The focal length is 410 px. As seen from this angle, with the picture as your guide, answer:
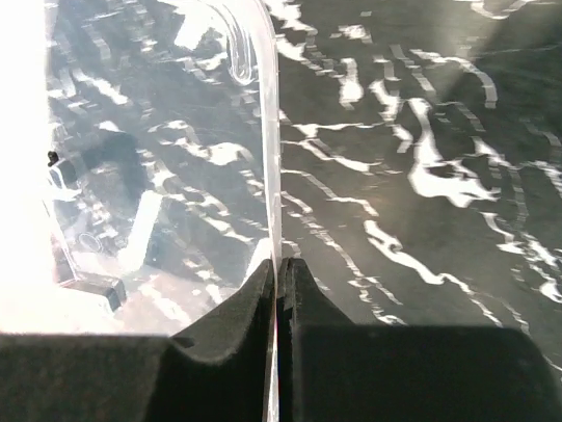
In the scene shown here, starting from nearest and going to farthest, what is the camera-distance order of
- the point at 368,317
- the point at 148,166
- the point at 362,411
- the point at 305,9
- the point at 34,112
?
the point at 362,411 → the point at 305,9 → the point at 368,317 → the point at 148,166 → the point at 34,112

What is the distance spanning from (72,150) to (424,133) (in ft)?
0.91

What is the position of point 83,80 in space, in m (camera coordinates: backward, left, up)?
(-0.303, 0.143, 0.094)

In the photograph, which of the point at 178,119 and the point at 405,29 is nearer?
the point at 405,29

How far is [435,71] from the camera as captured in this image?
17.2cm

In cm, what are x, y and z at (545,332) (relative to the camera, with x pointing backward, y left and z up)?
(-19.8, -13.5, -6.2)

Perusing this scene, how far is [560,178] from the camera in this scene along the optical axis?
163 millimetres

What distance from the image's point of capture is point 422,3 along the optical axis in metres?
0.16

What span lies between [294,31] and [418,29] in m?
0.06

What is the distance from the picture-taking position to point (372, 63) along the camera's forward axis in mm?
186

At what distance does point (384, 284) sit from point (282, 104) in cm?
12.2

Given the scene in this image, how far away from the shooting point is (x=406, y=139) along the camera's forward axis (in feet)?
0.64

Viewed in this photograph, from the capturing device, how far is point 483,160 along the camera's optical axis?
0.583 feet

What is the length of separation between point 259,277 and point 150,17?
0.20 metres

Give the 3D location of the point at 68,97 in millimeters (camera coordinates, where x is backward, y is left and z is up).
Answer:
(-317, 161, 86)

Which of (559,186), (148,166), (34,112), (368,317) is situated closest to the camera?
(559,186)

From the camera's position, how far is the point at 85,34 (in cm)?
28.3

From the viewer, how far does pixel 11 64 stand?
321 millimetres

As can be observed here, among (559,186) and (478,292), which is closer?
(559,186)

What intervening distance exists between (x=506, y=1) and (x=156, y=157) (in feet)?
0.78

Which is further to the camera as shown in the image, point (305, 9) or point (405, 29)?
point (305, 9)

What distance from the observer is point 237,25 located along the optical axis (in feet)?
0.73

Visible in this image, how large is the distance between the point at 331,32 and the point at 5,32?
0.26 metres
